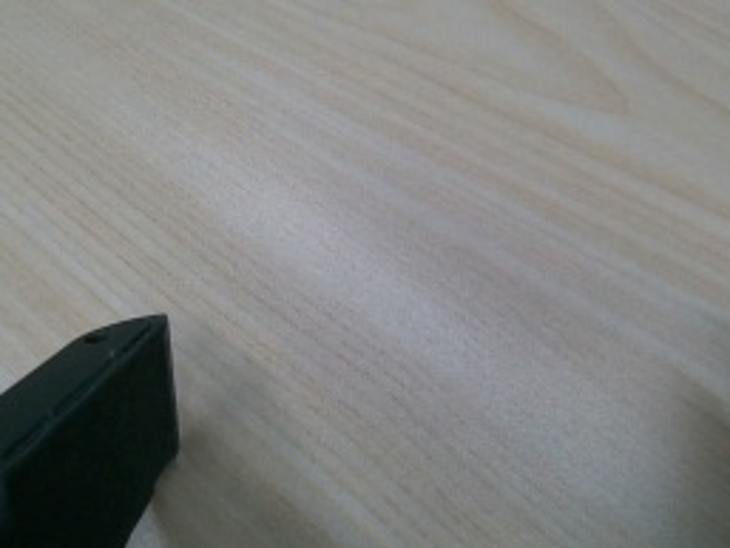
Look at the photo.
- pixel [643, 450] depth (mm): 95
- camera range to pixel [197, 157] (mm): 129
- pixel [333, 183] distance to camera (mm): 124
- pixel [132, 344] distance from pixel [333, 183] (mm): 62
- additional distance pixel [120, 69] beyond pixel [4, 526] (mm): 92
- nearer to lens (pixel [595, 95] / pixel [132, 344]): pixel [132, 344]
